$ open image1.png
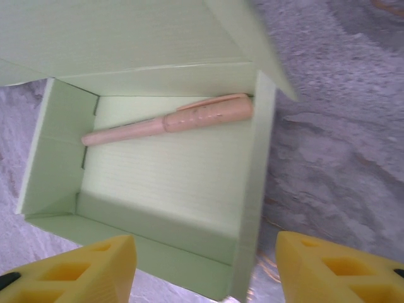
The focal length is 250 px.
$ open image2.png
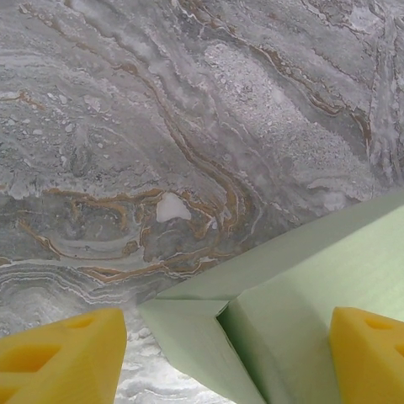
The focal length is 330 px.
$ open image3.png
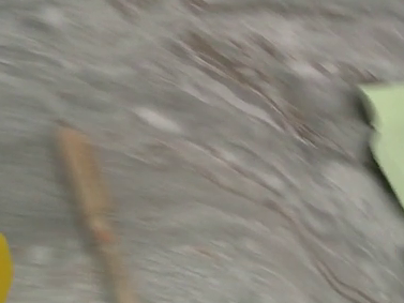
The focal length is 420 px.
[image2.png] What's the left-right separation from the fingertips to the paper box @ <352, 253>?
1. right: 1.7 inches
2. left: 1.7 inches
1.

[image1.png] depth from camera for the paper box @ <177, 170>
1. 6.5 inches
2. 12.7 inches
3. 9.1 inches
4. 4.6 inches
1.

